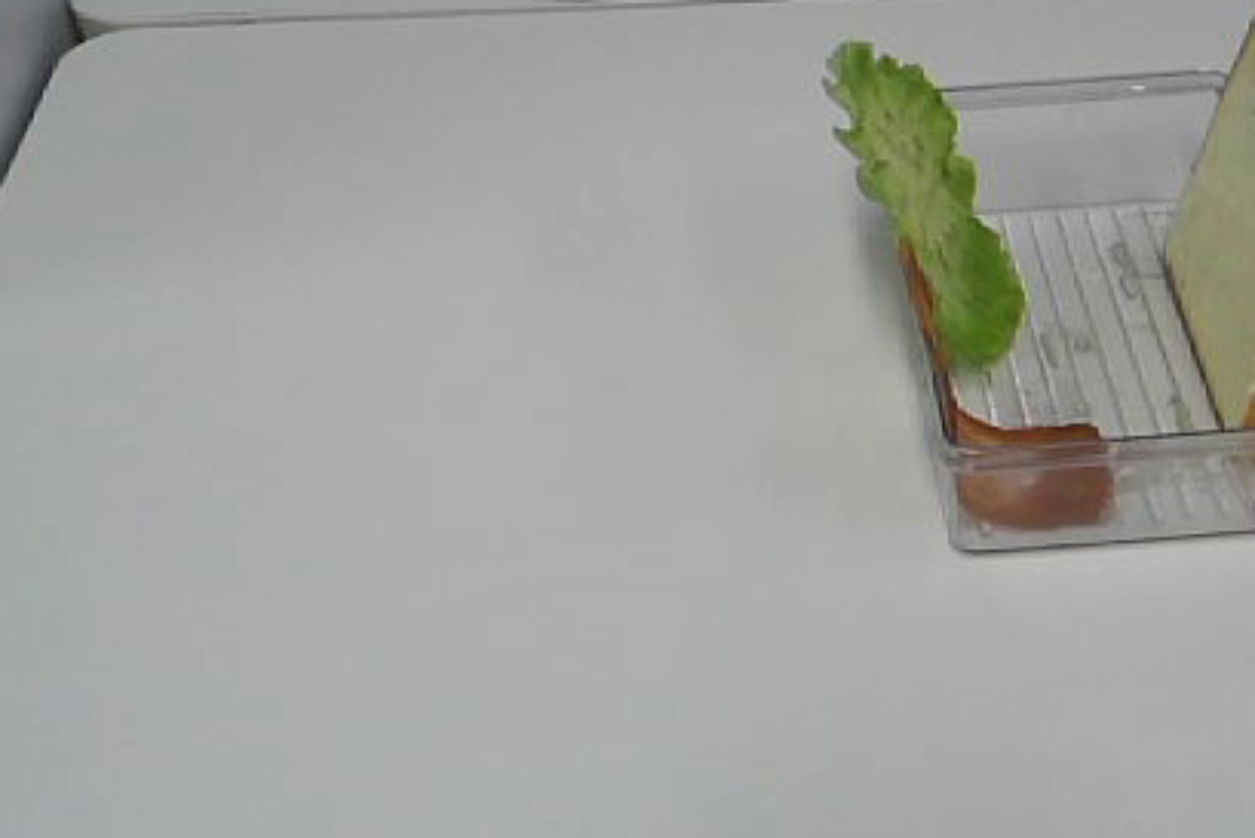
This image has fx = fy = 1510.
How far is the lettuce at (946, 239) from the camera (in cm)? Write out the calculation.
True size ~ 11.7 cm
Opposite edges: (859, 43), (999, 357)
Apparent size = sqrt((999 - 859)**2 + (357 - 43)**2) = 344 px
Depth = focal length * true size / apparent size = 1510 * 11.7 / 344 = 51.4 cm
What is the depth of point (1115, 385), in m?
0.52
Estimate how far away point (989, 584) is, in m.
0.47
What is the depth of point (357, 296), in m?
0.56
